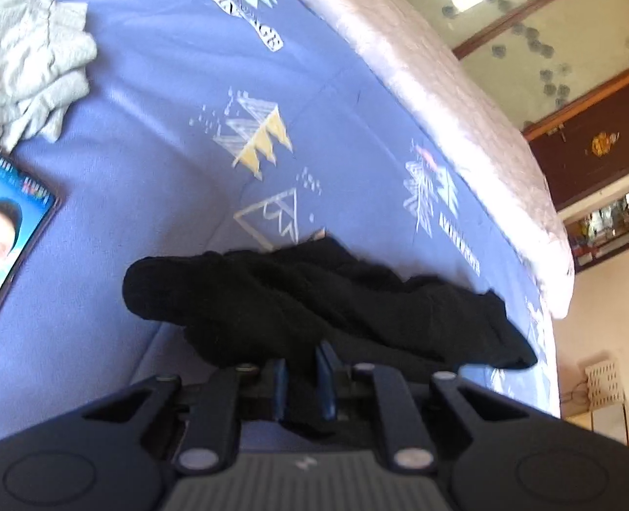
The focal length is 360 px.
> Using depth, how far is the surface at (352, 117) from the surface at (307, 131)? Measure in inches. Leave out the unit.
6
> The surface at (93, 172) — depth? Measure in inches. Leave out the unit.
9
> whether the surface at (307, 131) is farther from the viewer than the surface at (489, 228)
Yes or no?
No
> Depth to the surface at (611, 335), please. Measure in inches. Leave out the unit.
57
